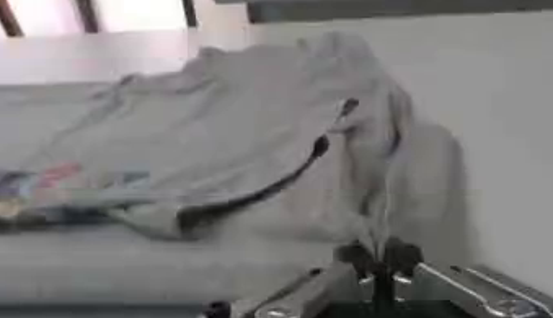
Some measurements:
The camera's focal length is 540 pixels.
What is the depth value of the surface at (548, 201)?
approximately 30 cm
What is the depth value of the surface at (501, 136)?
approximately 37 cm
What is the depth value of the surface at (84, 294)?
approximately 27 cm
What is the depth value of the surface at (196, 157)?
approximately 38 cm
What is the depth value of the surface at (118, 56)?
approximately 65 cm
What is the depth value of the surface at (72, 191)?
approximately 35 cm
